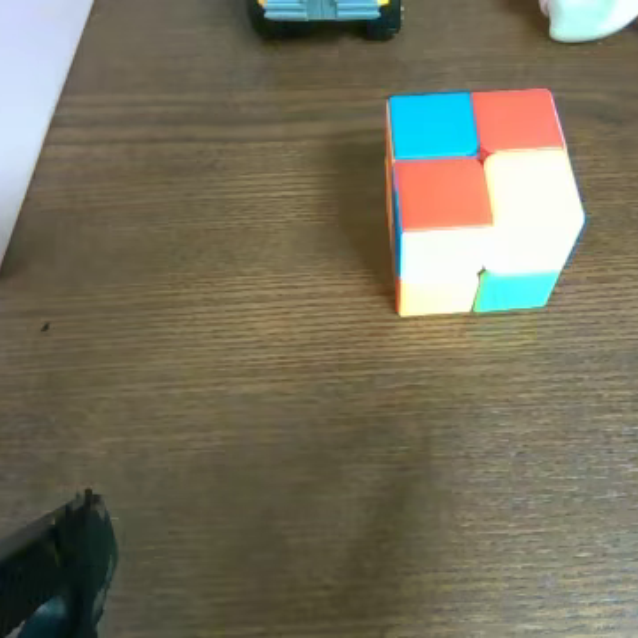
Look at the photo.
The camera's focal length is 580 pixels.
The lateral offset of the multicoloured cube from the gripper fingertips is 2.5 cm right.
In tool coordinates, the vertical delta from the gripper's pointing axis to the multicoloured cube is 3.6 cm up.
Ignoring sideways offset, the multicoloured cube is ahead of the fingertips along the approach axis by 8.3 cm.
